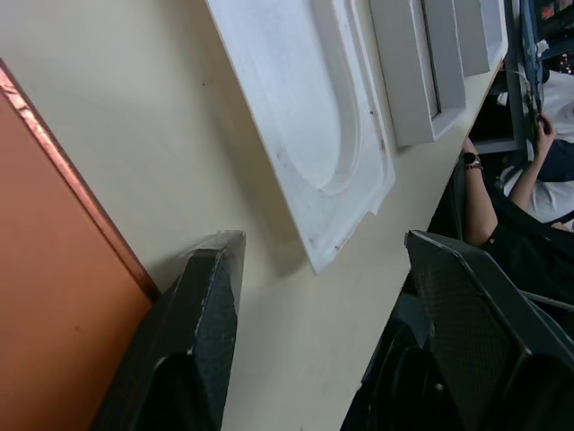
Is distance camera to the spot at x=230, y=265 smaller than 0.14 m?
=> yes
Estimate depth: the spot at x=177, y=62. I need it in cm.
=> 9.3 cm
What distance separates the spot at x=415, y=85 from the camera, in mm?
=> 199 mm
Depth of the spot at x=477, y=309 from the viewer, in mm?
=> 67 mm
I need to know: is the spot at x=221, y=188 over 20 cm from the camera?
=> no
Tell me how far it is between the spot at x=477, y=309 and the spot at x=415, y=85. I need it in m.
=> 0.165 m
